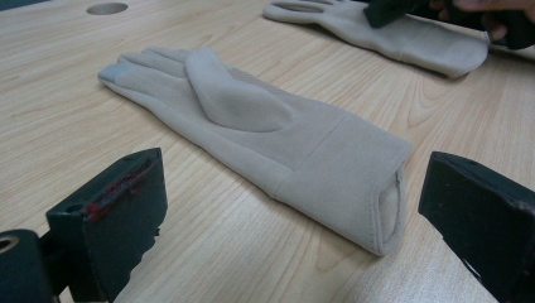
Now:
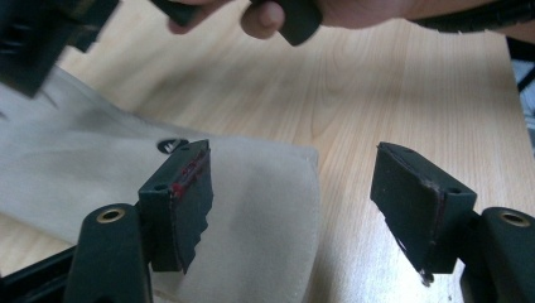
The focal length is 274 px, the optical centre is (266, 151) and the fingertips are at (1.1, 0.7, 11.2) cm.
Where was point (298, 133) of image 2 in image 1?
[395, 121]
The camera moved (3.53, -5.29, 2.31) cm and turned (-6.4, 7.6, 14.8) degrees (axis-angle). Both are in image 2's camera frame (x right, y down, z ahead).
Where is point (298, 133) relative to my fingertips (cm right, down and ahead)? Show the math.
Same point in image 1: (395, 121)
Lens distortion: small
With the camera's turn undone = (395, 121) rotated by (6.4, -7.6, -14.8) degrees = (341, 65)
Parallax in y = 65 − 133 = -68 px
Pixels from centre = 65 − 151 = -86 px
Depth = (focal length × move down − pixels from centre × move ahead) ÷ parallax = (274 × (-5.29) − (-86) × 2.31) ÷ (-68) = (-1449.46 − (-198.66)) ÷ (-68) = -1250.8 ÷ (-68) = 18.4 cm
Right of the camera = (x − centre x) × depth ÷ focal length = (298 − 266) × 18.4 ÷ 274 = 2.1 cm
Down from the camera = (y − centre y) × depth ÷ focal length = (133 − 151) × 18.4 ÷ 274 = -1.2 cm
From the fingertips = (right, down, depth) − fingertips = (2.1, -1.2, 18.4) − (1.1, 0.7, 11.2) = (1.0, -1.9, 7.2) cm
Between the fingers? no
